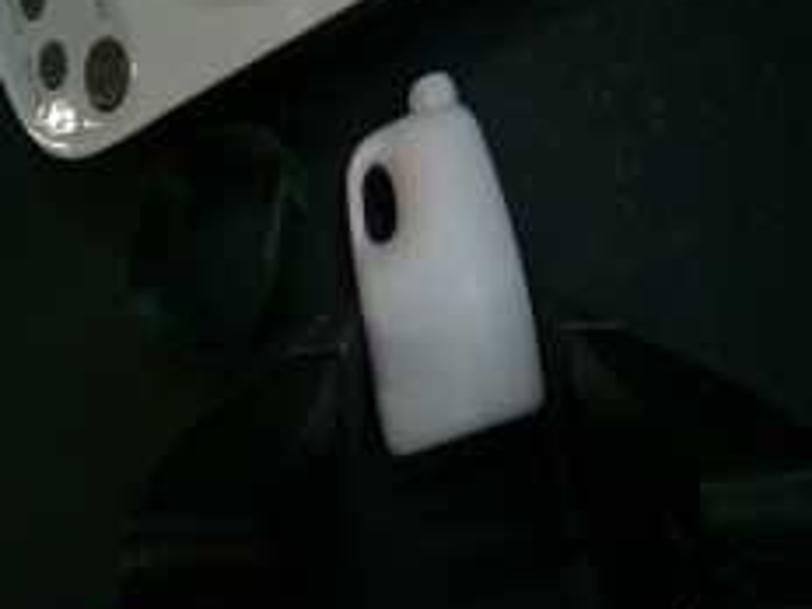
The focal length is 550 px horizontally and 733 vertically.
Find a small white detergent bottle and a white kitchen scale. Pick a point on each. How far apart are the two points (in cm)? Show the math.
Small white detergent bottle: pixel (446, 309), depth ≈ 12.7 cm
White kitchen scale: pixel (106, 5), depth ≈ 13.3 cm
Offset across the image ≈ 10.0 cm
Depth offset = 13.3 - 12.7 = 0.6 cm
Total distance = √(offset across the image² + depth offset²) = √(10.0² + 0.6²) = 10.0 cm
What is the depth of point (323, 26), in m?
0.13
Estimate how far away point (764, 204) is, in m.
0.16
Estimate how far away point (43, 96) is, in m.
0.14
